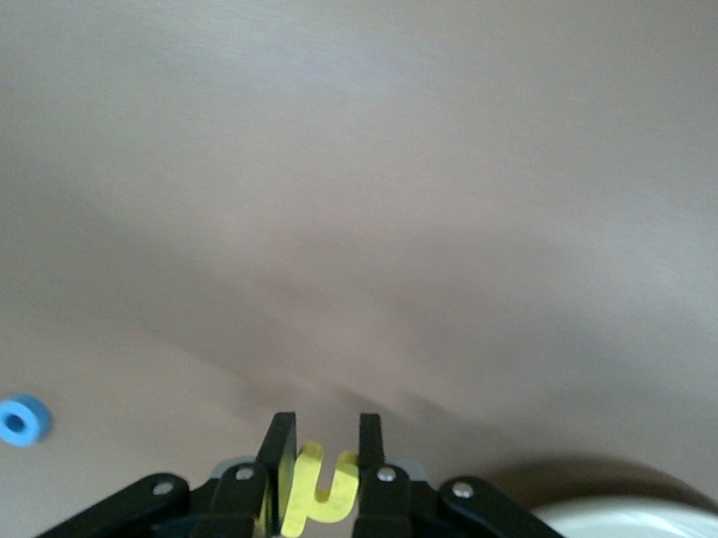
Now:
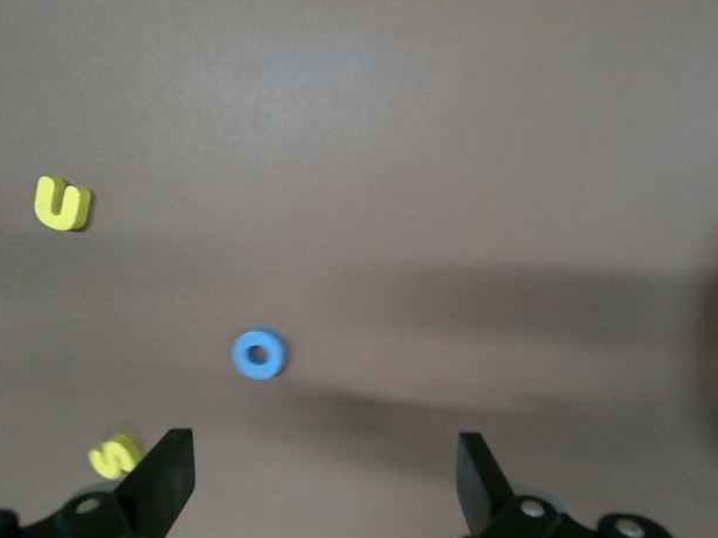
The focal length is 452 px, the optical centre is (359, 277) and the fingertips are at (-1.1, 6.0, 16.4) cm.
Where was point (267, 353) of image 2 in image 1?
[27, 421]
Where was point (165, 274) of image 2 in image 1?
out of view
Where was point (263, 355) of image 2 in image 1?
[22, 424]
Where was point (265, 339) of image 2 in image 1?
[25, 410]
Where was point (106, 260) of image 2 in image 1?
out of view
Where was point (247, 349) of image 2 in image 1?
[5, 416]
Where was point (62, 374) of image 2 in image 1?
out of view
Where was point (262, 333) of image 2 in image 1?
[22, 405]
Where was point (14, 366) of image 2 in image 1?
out of view
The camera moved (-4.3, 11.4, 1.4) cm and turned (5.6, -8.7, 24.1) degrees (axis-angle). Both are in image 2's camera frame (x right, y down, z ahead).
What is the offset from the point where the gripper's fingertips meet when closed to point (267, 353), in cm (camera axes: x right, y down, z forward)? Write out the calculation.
In image 1: (27, 421)
Lens distortion: small
With the camera's turn undone = (27, 421) rotated by (-5.6, 8.7, -24.1) degrees = (198, 563)
Disparity in y = 563 − 353 = 210 px
Pixels from centre = 563 − 277 = 286 px
Depth = (focal length × move down − pixels from centre × move ahead) / disparity = (452 × 11.4 − 286 × 1.4) / 210 = (5152.8 − 400.4) / 210 = 4752.4 / 210 = 22.6 cm
Right of the camera = (x − centre x) × depth / focal length = (267 − 359) × 22.6 / 452 = -4.6 cm
Down from the camera = (y − centre y) × depth / focal length = (353 − 277) × 22.6 / 452 = 3.8 cm
From the fingertips = (right, down, depth) − fingertips = (-4.6, 3.8, 22.6) − (-1.1, 6.0, 16.4) = (-3.5, -2.2, 6.2) cm
Between the fingers? no
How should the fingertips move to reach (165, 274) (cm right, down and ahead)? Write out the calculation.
In image 1: out of view, so can't triangulate
Depth ≈ 22.7 cm
Right of the camera = (x − centre x) × depth / focal length = (165 − 359) × 22.7 / 452 = -9.7 cm
Down from the camera = (y − centre y) × depth / focal length = (274 − 277) × 22.7 / 452 = -0.2 cm
From the fingertips = (right, down, depth) − fingertips = (-9.7, -0.2, 22.7) − (-1.1, 6.0, 16.4) = (-8.6, -6.2, 6.3) cm
Between the fingers? no
